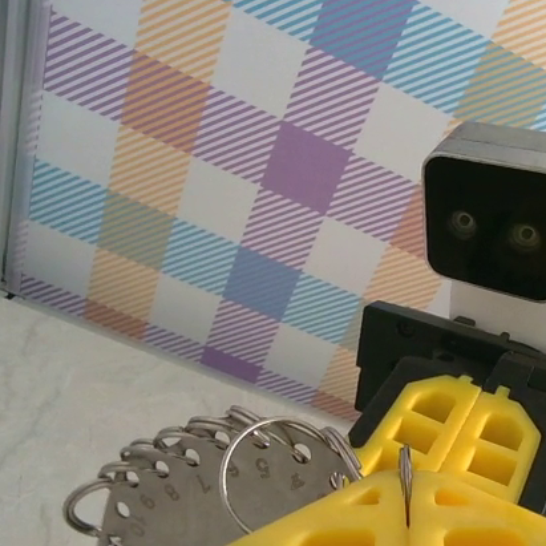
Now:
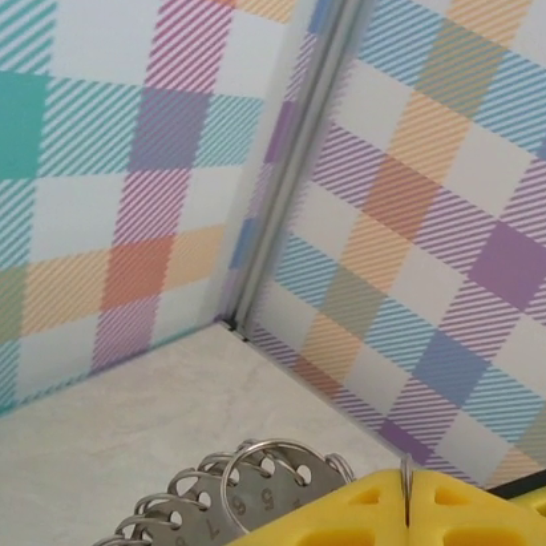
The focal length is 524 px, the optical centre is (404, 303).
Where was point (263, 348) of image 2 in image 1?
[38, 300]
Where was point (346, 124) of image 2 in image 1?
[69, 12]
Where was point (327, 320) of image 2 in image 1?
[111, 256]
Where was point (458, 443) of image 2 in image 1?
[285, 354]
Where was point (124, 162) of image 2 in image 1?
out of view
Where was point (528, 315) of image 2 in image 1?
[330, 217]
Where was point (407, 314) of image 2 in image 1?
[203, 234]
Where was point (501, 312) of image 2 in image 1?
[303, 218]
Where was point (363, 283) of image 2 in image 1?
[144, 208]
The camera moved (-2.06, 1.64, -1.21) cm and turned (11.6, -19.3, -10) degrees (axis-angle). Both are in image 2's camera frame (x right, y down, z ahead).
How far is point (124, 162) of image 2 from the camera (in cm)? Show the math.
Match in image 1: out of view, so can't triangulate
Estimated depth ≈ 50.9 cm
